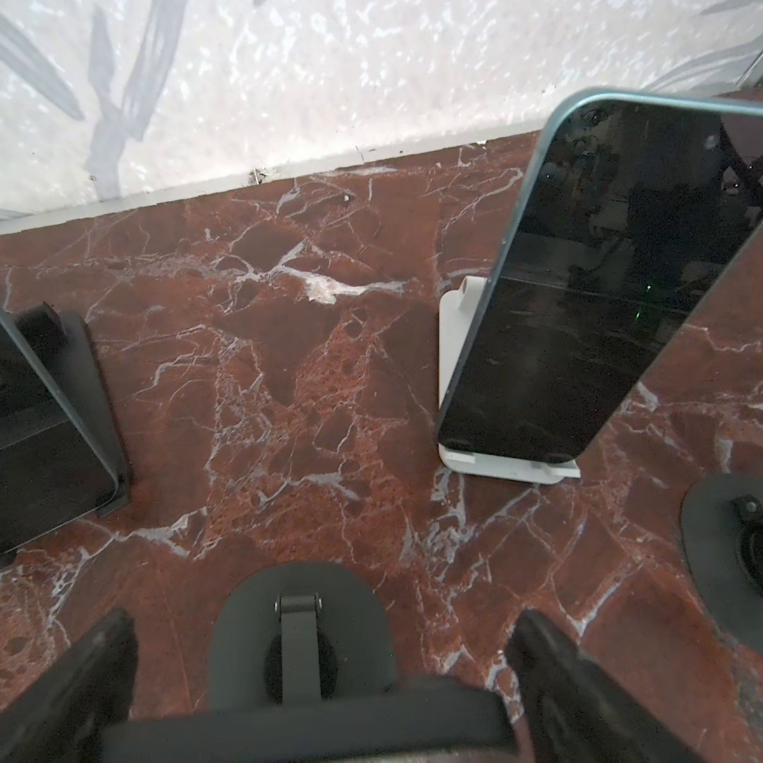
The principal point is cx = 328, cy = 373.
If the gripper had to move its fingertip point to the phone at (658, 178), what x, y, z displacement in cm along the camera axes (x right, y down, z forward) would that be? (10.0, -10.7, 3.1)
